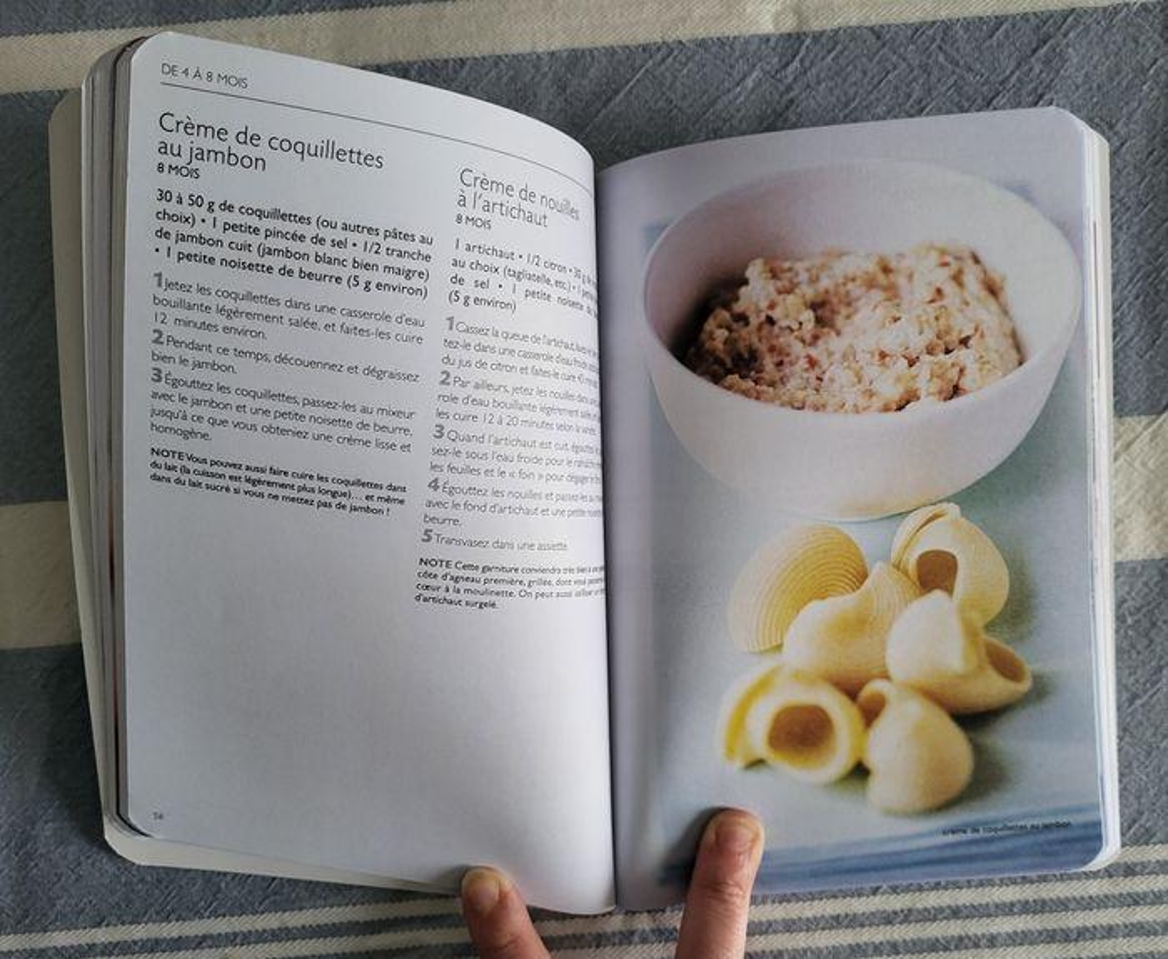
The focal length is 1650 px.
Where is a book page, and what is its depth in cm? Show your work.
Pixel: (362, 476)
Edges: (309, 62), (409, 876)
Size in the image = √((409 − 309)² + (876 − 62)²) = 820 px
True size ≈ 20.0 cm
Distance from the camera = focal length × true size ÷ size in the image = 1650 × 20.0 ÷ 820 = 40.2 cm
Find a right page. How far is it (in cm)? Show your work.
Pixel: (860, 497)
Edges: (853, 884), (873, 124)
Size in the image = √((873 − 853)² + (884 − 124)²) = 760 px
True size ≈ 19.1 cm
Distance from the camera = focal length × true size ÷ size in the image = 1650 × 19.1 ÷ 760 = 41.5 cm
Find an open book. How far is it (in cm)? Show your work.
Pixel: (584, 486)
Edges: (67, 402), (1102, 569)
Size in the image = √((1102 − 67)² + (569 − 402)²) = 1048 px
True size ≈ 26.1 cm
Distance from the camera = focal length × true size ÷ size in the image = 1650 × 26.1 ÷ 1048 = 41.1 cm
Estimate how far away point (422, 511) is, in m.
0.403
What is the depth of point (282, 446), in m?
0.398
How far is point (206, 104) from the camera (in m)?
0.395
